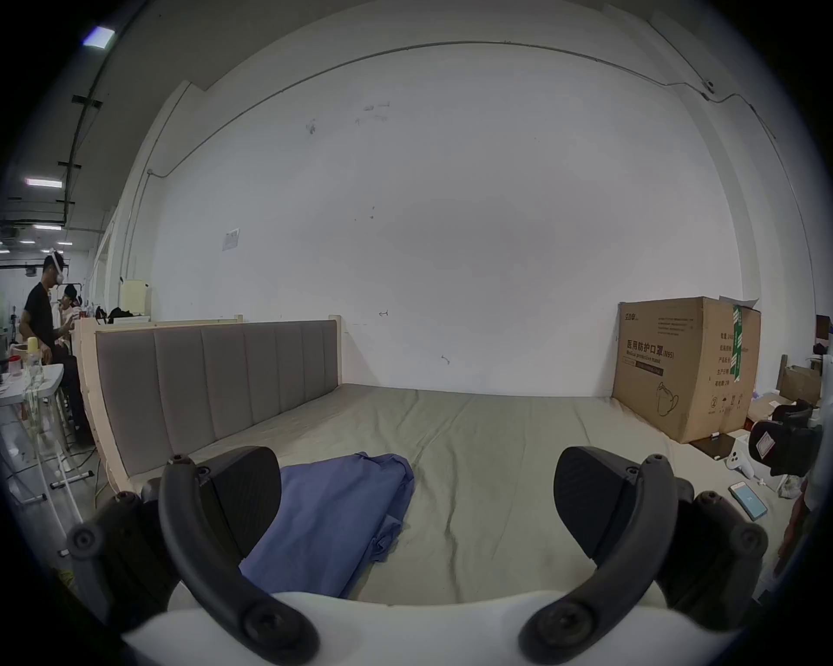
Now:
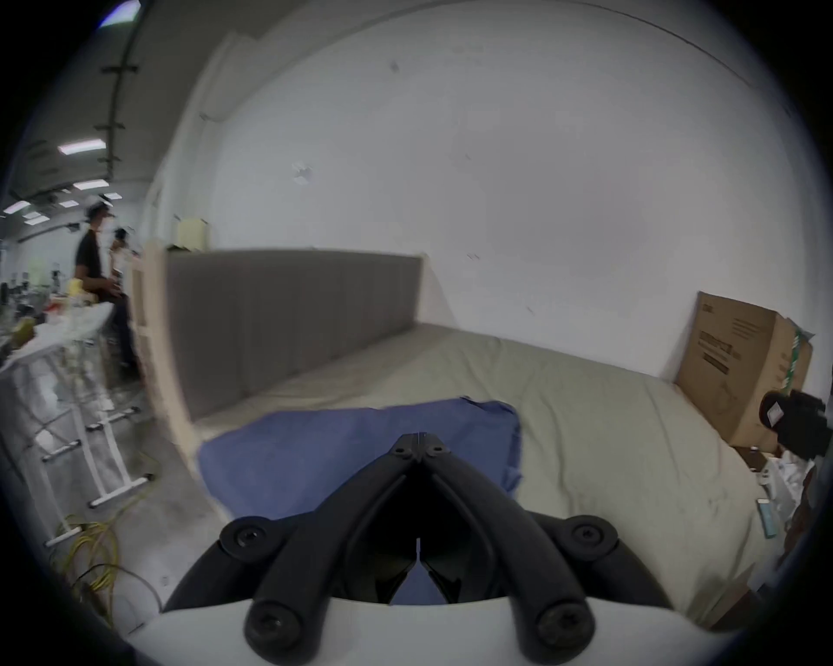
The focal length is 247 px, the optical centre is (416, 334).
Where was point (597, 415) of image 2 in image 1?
[508, 452]
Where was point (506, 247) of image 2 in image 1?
[414, 301]
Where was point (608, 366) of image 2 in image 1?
[534, 398]
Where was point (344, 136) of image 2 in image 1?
[268, 205]
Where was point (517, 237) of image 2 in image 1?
[423, 291]
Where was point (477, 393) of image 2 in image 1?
[377, 447]
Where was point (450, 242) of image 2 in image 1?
[363, 303]
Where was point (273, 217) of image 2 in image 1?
[208, 285]
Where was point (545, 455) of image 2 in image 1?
[435, 502]
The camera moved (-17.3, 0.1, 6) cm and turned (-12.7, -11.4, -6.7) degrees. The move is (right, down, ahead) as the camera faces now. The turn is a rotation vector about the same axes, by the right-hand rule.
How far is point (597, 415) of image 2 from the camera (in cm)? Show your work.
Same point in image 1: (508, 452)
Lens distortion: too large to triangulate
Depth by eye ≈ 57.0 cm
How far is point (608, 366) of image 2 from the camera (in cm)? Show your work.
Same point in image 1: (534, 398)
Lens distortion: too large to triangulate
Depth by eye ≈ 95.6 cm
